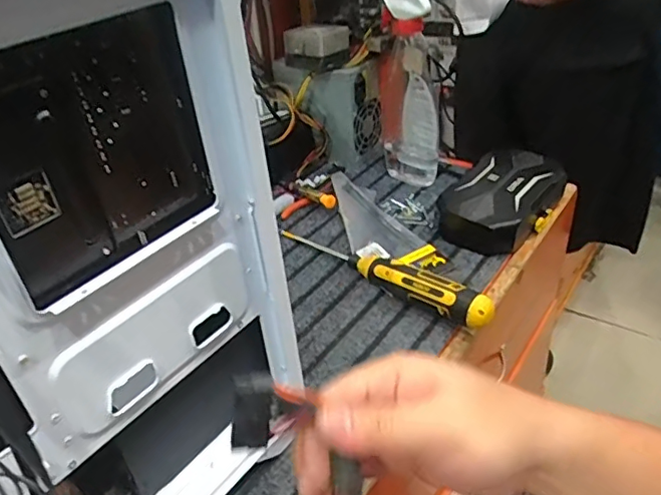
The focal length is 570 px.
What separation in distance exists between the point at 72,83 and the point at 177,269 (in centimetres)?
12.5

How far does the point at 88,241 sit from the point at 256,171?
0.112m

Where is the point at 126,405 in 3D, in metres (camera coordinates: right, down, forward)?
(-0.125, 0.097, 0.350)

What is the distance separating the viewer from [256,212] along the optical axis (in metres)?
0.388

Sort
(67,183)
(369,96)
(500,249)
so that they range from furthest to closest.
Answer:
(369,96) → (500,249) → (67,183)

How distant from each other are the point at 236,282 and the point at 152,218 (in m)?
0.088

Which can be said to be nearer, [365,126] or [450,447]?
[450,447]

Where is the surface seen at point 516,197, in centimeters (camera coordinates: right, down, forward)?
(22.6, -6.0, 68.9)

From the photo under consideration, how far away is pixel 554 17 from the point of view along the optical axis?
830 mm

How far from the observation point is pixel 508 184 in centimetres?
70.4

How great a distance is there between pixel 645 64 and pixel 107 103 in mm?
894

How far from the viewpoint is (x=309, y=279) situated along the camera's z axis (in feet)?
2.177

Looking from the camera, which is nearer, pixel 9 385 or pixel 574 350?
pixel 9 385

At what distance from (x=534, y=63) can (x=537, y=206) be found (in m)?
0.341

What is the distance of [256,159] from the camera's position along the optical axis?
0.360m

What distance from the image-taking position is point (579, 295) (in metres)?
1.730

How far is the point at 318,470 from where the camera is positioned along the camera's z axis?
302 mm

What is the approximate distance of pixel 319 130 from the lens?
2.809 feet

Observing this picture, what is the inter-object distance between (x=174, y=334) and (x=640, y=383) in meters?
1.547

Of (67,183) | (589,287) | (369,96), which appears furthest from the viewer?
(589,287)

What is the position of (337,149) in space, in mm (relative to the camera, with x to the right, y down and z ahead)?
(11, -151, 874)

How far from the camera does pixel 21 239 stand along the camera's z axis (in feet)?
0.910

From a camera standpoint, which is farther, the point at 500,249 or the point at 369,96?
the point at 369,96
